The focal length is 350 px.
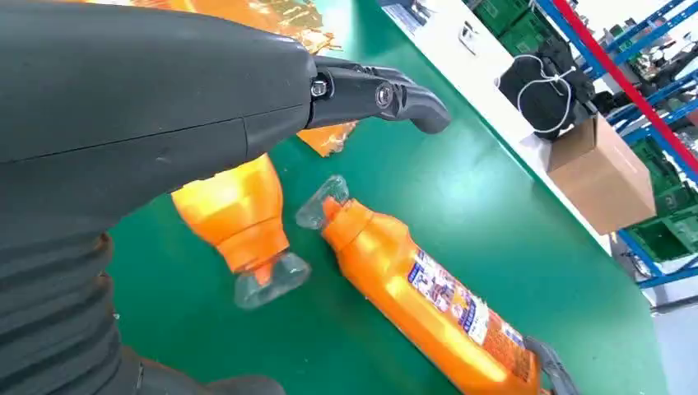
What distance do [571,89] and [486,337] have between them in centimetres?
79.5

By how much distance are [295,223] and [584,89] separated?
2.835 ft

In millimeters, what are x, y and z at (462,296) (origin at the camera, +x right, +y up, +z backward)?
(104, -93, -339)

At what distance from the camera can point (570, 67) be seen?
2.809ft

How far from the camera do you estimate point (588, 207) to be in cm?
83.4

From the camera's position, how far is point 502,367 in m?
0.310

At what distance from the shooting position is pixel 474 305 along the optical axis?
1.120 ft

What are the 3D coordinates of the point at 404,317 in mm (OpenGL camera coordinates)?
(45, -106, -320)

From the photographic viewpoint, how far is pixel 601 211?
0.826 m

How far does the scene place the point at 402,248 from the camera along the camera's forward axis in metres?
0.333

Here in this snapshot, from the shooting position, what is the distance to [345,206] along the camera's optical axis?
0.349 metres

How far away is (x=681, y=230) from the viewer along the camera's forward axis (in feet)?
7.605

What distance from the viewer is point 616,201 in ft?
2.630

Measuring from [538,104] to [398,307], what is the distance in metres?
0.798

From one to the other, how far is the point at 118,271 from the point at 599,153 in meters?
0.896

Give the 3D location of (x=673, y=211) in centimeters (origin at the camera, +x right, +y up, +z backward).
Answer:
(210.3, -7.8, -229.9)
